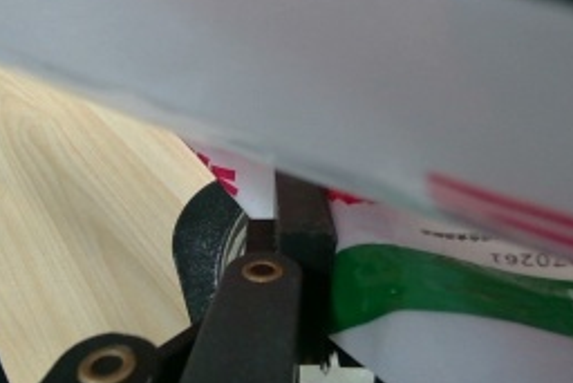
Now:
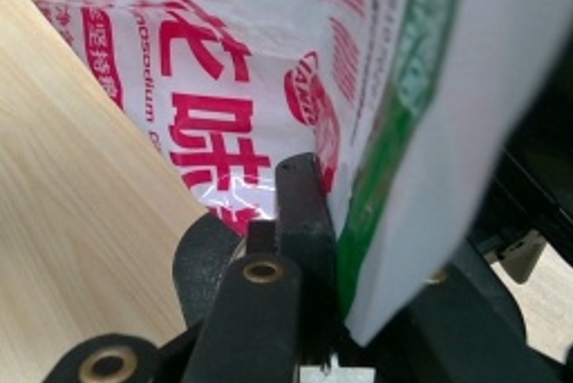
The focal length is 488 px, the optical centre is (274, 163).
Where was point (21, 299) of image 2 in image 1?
[48, 286]
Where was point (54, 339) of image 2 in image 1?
[79, 323]
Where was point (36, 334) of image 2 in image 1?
[63, 320]
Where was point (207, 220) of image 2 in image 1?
[209, 190]
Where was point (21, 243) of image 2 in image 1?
[48, 231]
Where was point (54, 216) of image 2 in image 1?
[79, 204]
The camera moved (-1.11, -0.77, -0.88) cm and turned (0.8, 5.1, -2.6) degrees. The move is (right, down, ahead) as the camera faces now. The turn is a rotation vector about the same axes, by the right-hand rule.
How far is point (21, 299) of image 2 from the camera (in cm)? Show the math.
Match in image 1: (48, 286)
Lens distortion: small
Corrected for the turn = (48, 286) rotated by (-0.8, -5.1, 2.6) degrees = (-14, 287)
Disparity in x = -14 - 21 = -35 px
Pixels from centre = -14 - 274 = -288 px
Depth = (focal length * move right - pixels from centre * move ahead) / disparity = (488 * (-1.11) - (-288) * (-0.88)) / (-35) = (-541.68 - 253.44) / (-35) = -795.12 / (-35) = 22.7 cm
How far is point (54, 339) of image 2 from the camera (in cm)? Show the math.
Match in image 1: (79, 323)
Lens distortion: small
Corrected for the turn = (79, 323) rotated by (-0.8, -5.1, 2.6) degrees = (18, 327)
Disparity in x = 18 - 54 = -36 px
Pixels from centre = 18 - 274 = -256 px
Depth = (focal length * move right - pixels from centre * move ahead) / disparity = (488 * (-1.11) - (-256) * (-0.88)) / (-36) = (-541.68 - 225.28) / (-36) = -766.96 / (-36) = 21.3 cm
